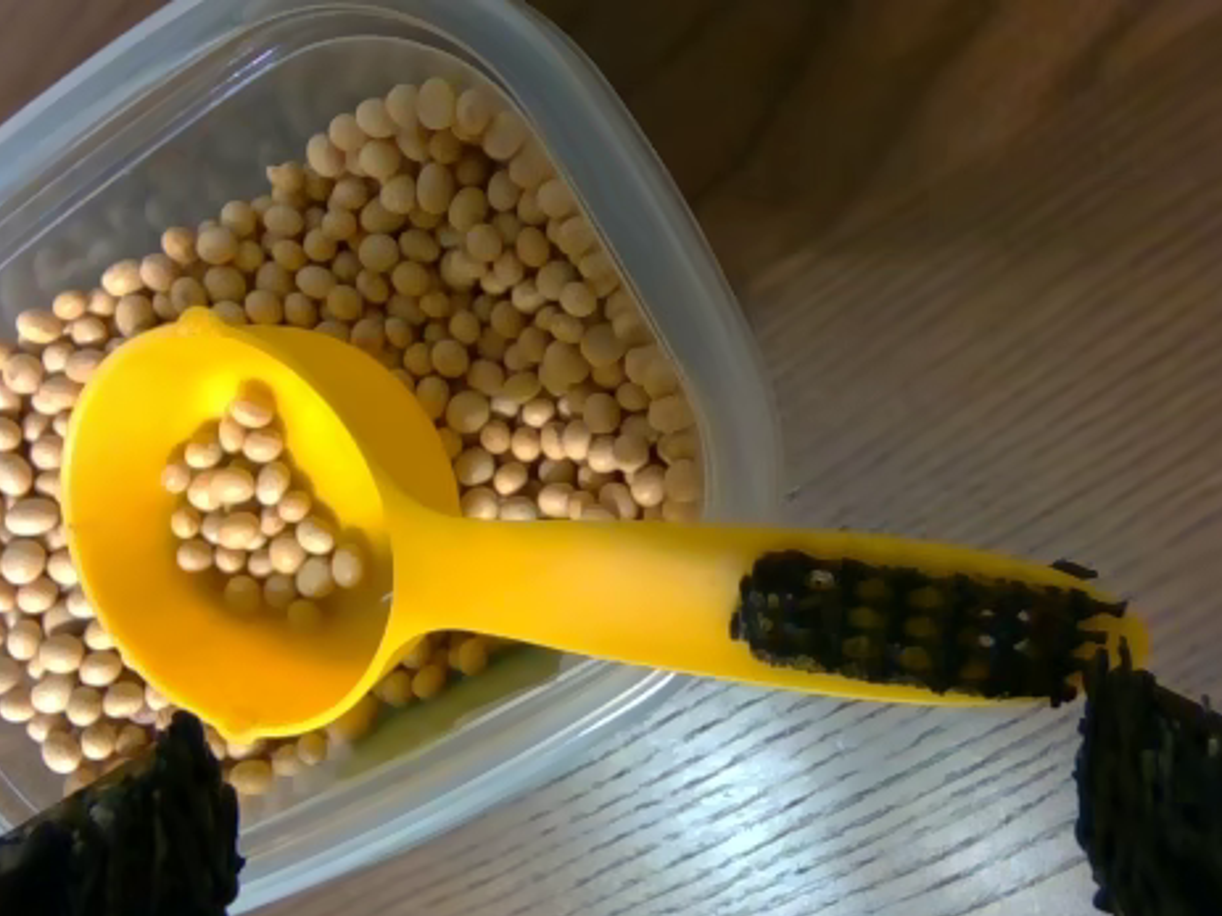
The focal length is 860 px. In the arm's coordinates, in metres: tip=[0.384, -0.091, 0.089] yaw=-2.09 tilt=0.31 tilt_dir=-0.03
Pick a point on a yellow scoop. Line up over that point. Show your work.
Yellow scoop: pixel (605, 589)
Spot straight below the gripper: (653, 679)
Offset right in the picture ≈ -0.006 m
Offset up in the picture ≈ 0.015 m
Picture right, in the arm's axes = (cos(yaw), sin(yaw)) = (cos(-2.09), sin(-2.09)) = (-0.496, -0.868)
Picture up, in the arm's axes = (-sin(yaw), cos(yaw)) = (0.868, -0.496)
Move = offset right × picture right + offset up × picture up = -0.006 × (-0.496, -0.868) + 0.015 × (0.868, -0.496) = (0.016, -0.002) m
Goal = tip + move = (0.384, -0.091) + (0.016, -0.002) = (0.400, -0.093) m
Distance to move = √(0.016² + (-0.002)²) = 0.016 m
Lined up already (within 0.02 m)? 0.016 < 0.02, so yes
